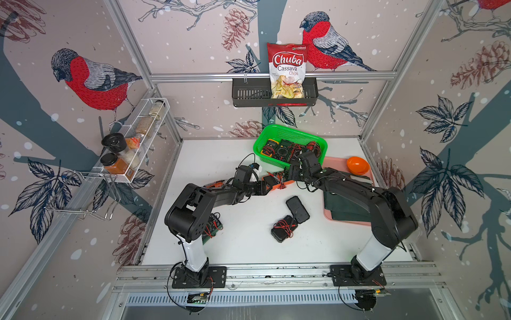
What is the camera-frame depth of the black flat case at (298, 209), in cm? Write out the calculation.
Real size: about 11.4 cm
Edge pixels: (291, 198), (304, 220)
Size in pixels = sqrt((304 - 291)^2 + (220 - 198)^2) = 26 px
Focal length: about 190 px
Distance = focal length * real size / size in pixels = 190 * 11.4 / 26 = 83.3 cm
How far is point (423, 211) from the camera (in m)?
0.823
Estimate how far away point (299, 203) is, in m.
0.898
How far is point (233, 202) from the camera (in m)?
0.708
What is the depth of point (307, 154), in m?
0.732
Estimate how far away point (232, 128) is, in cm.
123.1
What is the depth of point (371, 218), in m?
0.494
